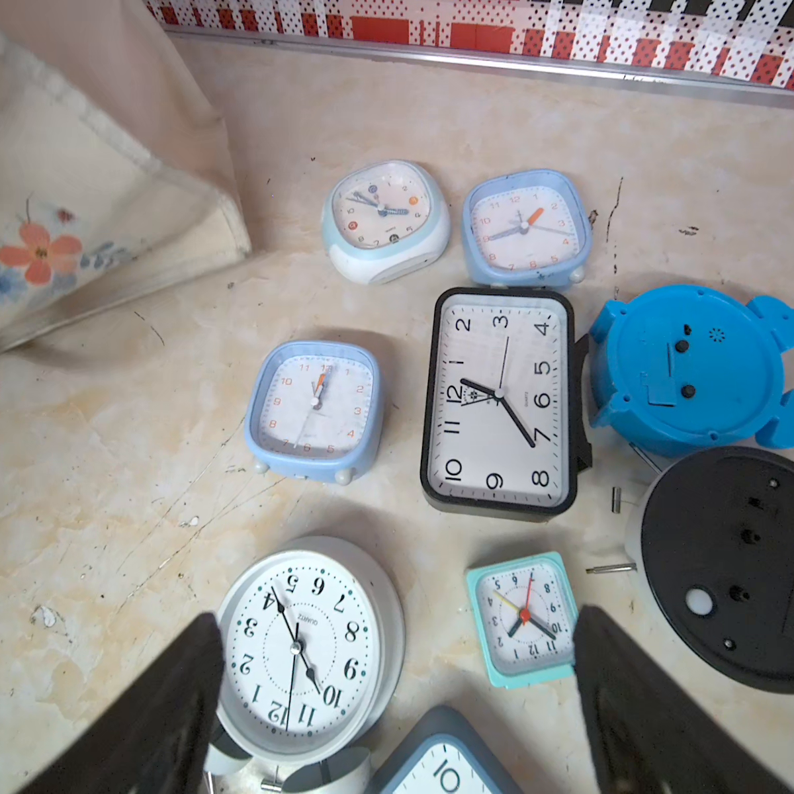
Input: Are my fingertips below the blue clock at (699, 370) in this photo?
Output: Yes
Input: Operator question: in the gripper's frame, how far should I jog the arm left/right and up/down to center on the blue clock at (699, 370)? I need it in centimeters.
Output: Right by 20.0 centimeters, down by 3.2 centimeters
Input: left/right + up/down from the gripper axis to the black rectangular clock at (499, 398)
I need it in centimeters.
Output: Right by 7.2 centimeters, down by 5.1 centimeters
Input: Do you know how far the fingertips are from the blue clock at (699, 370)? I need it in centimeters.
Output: 28.9 centimeters
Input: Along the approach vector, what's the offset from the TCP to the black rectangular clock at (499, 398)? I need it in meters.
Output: 0.205 meters
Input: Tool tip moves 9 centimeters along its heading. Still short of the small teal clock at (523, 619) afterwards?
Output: Yes
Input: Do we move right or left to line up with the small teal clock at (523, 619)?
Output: Right
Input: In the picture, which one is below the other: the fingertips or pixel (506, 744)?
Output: Pixel (506, 744)
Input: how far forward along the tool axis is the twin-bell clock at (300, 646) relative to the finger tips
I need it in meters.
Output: 0.108 meters
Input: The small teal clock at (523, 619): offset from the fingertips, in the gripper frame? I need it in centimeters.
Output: Right by 7.8 centimeters, down by 14.4 centimeters, forward by 11.8 centimeters
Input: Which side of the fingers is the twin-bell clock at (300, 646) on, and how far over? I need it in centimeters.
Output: Left by 5.4 centimeters
